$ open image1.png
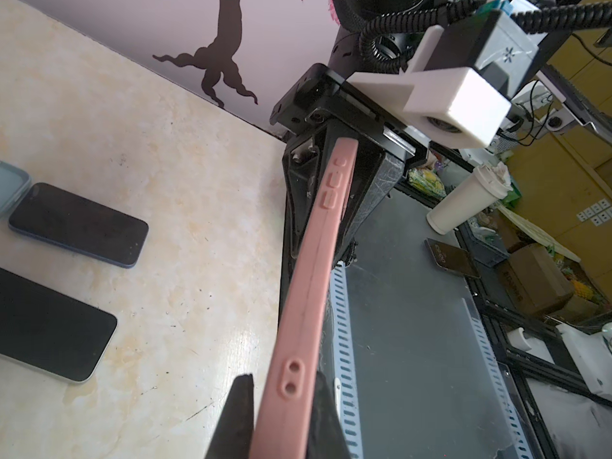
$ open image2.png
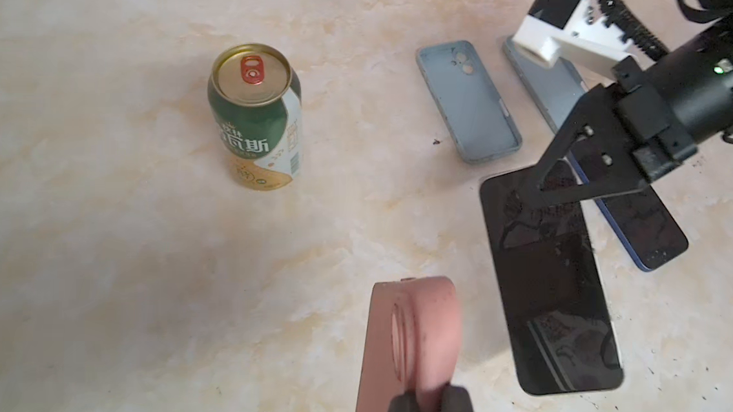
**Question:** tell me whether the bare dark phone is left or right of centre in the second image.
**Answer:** Right

